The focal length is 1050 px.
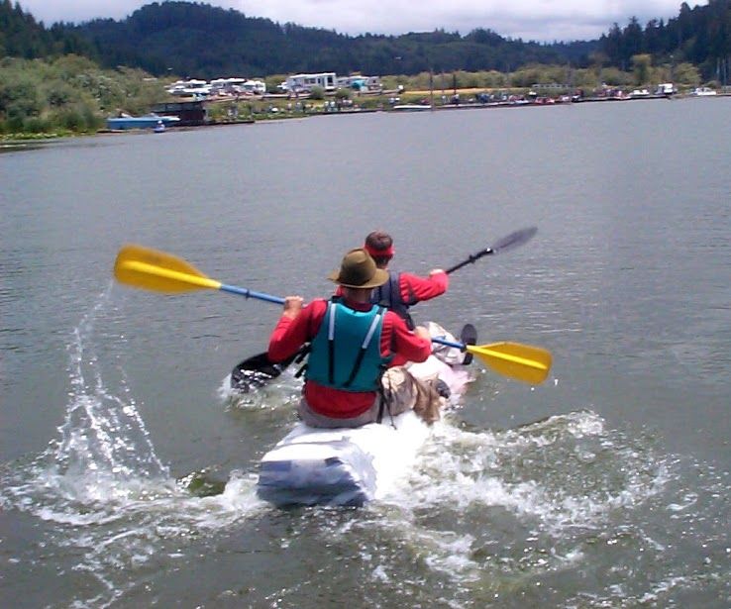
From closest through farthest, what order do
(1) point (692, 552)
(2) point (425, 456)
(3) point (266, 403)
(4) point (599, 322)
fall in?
1. (1) point (692, 552)
2. (2) point (425, 456)
3. (3) point (266, 403)
4. (4) point (599, 322)

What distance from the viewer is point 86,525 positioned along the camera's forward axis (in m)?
7.12

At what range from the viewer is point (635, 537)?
665 centimetres

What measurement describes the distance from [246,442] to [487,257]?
344 inches

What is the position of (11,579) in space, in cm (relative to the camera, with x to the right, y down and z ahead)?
(-219, 170, 648)

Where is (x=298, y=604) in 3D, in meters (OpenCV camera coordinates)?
(-0.39, 1.74, 6.06)

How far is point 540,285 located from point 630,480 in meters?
7.19

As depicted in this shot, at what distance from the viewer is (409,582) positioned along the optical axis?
242 inches

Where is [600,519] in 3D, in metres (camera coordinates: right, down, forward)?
(1.55, 1.42, 6.91)

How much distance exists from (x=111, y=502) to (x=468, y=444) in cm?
283

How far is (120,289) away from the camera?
15.2 meters

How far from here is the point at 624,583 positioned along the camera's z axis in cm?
612

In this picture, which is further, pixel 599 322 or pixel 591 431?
pixel 599 322

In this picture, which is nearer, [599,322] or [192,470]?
[192,470]

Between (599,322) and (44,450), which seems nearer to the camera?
(44,450)

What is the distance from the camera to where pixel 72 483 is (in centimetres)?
787

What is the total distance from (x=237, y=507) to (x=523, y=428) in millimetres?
2826

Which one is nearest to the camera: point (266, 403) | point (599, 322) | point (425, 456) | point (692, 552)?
point (692, 552)

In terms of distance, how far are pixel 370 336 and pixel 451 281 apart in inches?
317

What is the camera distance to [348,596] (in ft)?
20.0

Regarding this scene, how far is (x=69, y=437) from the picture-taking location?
9031mm

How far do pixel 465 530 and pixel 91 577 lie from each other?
2.37m

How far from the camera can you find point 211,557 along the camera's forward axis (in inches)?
259
